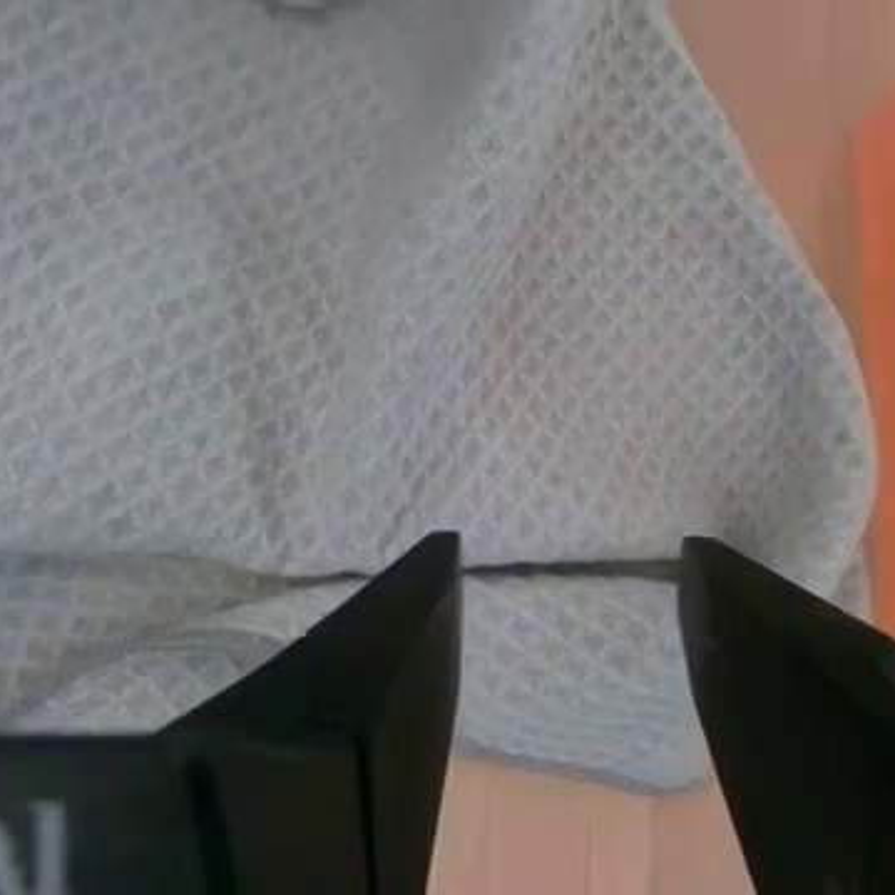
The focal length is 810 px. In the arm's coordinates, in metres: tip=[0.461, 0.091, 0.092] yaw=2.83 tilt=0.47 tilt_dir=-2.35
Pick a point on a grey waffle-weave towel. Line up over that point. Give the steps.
Grey waffle-weave towel: pixel (220, 284)
Spot straight below the gripper: (460, 545)
Offset right in the picture: about -0.059 m
Offset up in the picture: about 0.062 m
Picture right, in the arm's axes = (cos(yaw), sin(yaw)) = (cos(2.83), sin(2.83)) = (-0.952, 0.307)
Picture up, in the arm's axes = (-sin(yaw), cos(yaw)) = (-0.307, -0.952)
Move = offset right * picture right + offset up * picture up = -0.059 * (-0.952, 0.307) + 0.062 * (-0.307, -0.952) = (0.037, -0.077) m
Goal = tip + move = (0.461, 0.091) + (0.037, -0.077) = (0.498, 0.014) m
Distance to move = sqrt(0.037^2 + (-0.077)^2) = 0.085 m
Lined up already (within 0.02 m)? 0.085 >= 0.02, so no
